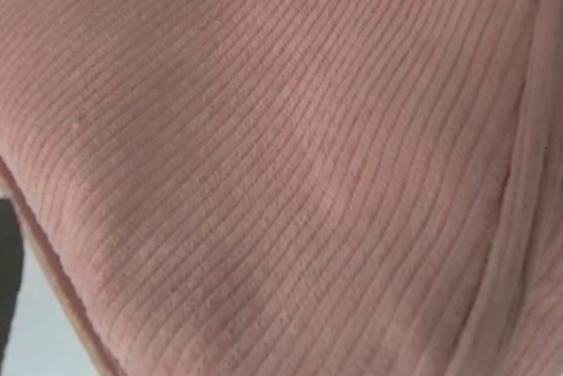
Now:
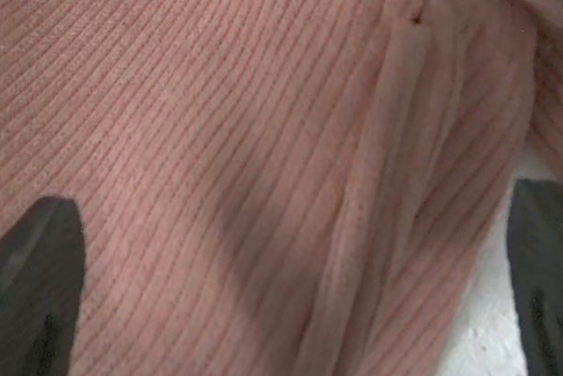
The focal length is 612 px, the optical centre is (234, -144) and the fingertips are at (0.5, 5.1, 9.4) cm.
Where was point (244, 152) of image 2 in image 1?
[431, 69]
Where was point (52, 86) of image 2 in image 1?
[239, 60]
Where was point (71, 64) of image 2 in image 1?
[253, 42]
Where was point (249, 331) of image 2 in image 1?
[456, 196]
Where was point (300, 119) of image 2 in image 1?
[479, 32]
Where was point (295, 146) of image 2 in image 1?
[477, 52]
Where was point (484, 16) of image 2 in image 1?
out of view
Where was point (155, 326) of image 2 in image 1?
[368, 214]
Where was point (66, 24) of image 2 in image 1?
[242, 13]
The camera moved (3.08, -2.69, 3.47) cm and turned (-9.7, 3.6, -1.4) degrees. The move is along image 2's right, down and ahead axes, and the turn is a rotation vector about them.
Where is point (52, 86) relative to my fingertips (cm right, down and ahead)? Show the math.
In image 1: (239, 60)
Lens distortion: small
Corrected for the turn = (239, 60) rotated by (9.7, -3.6, 1.4) degrees = (197, -50)
Shift in x = 197 − 52 = 145 px
Pixels from centre = 197 − 234 = -37 px
Depth = (focal length × move right − pixels from centre × move ahead) / shift = (612 × 3.08 − (-37) × 3.47) / 145 = (1884.96 − (-128.39)) / 145 = 2013.35 / 145 = 13.9 cm
Right of the camera ≈ -4.2 cm
Down from the camera ≈ 4.9 cm
Offset = (right, down, depth) − fingertips = (-4.2, 4.9, 13.9) − (0.5, 5.1, 9.4) = (-4.7, -0.2, 4.5) cm
Between the fingers? no
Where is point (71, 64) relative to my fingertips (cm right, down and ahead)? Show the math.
In image 1: (253, 42)
Lens distortion: small
Corrected for the turn = (253, 42) rotated by (9.7, -3.6, 1.4) degrees = (211, -67)
Shift in x = 211 − 71 = 140 px
Pixels from centre = 211 − 234 = -23 px
Depth = (focal length × move right − pixels from centre × move ahead) / shift = (612 × 3.08 − (-23) × 3.47) / 140 = (1884.96 − (-79.81)) / 140 = 1964.77 / 140 = 14.0 cm
Right of the camera ≈ -3.8 cm
Down from the camera ≈ 4.4 cm
Offset = (right, down, depth) − fingertips = (-3.8, 4.4, 14.0) − (0.5, 5.1, 9.4) = (-4.3, -0.7, 4.6) cm
Between the fingers? no
